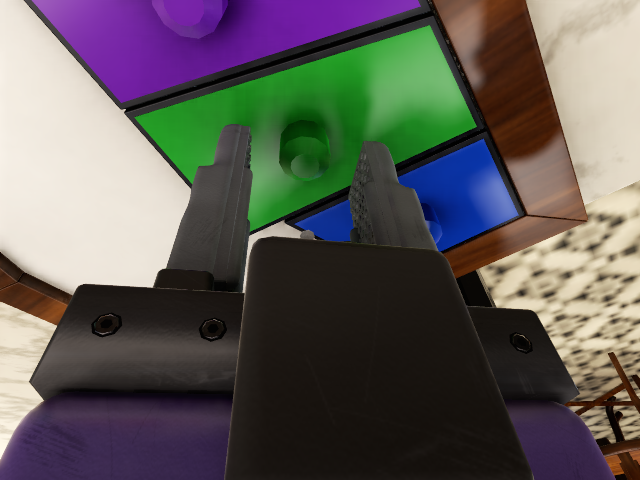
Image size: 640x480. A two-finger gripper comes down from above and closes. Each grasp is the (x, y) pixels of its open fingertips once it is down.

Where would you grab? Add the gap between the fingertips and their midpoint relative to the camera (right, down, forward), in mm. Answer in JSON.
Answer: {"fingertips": [[253, 146], [353, 143]], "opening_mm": 44, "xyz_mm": [-7, -42, 165]}

